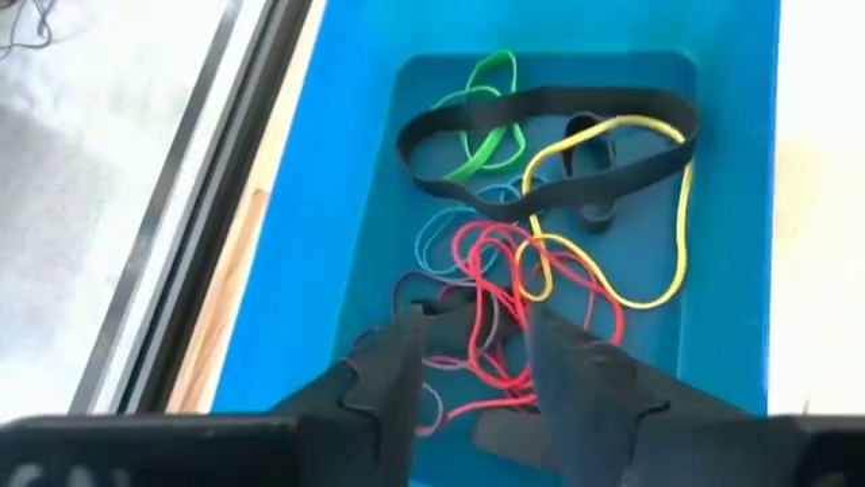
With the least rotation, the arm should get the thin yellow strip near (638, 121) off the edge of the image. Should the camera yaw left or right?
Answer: left
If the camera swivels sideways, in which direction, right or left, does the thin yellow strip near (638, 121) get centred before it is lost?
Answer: right
